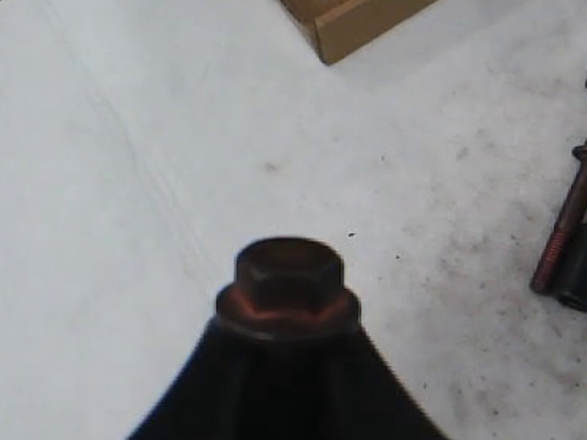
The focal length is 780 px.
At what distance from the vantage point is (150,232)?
386 millimetres

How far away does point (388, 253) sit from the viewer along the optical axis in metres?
0.361

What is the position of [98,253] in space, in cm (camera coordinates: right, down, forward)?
(-9.7, 1.6, 38.8)

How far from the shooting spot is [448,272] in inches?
13.89

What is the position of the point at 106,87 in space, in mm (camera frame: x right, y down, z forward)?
(-103, -73, 420)

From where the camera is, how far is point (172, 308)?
371 mm

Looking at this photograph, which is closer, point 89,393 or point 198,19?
point 89,393

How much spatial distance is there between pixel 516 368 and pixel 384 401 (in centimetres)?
26.1

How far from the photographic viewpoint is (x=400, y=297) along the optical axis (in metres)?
0.353

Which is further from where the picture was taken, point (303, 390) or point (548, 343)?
point (548, 343)

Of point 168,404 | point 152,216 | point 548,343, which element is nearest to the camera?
point 168,404

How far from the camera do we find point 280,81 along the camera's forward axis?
0.401m

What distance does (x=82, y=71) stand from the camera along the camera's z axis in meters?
0.426

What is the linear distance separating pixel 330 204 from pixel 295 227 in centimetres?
2.0

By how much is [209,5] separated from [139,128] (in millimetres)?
81

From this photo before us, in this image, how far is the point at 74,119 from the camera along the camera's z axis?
416 mm

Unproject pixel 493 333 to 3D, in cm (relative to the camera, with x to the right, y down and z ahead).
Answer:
(8.5, 4.8, 34.1)

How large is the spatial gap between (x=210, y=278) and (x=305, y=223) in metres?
0.052

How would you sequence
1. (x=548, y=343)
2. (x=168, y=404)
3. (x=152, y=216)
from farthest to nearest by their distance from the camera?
(x=152, y=216) > (x=548, y=343) > (x=168, y=404)

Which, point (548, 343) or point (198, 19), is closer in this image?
point (548, 343)

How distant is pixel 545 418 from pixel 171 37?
0.264m

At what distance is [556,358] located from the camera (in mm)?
334

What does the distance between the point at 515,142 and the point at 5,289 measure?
25.9cm
